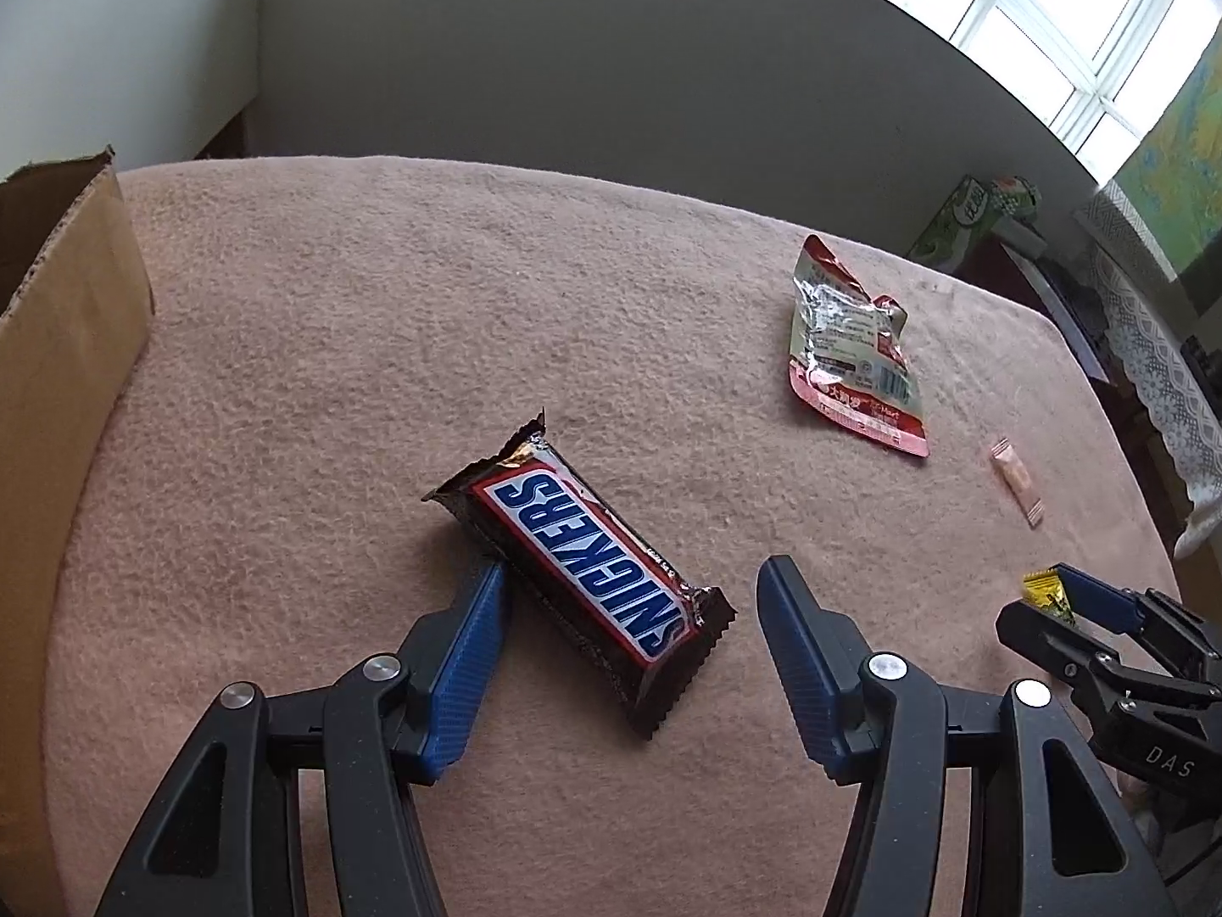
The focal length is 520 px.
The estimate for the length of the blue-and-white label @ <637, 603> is 0.053 m.
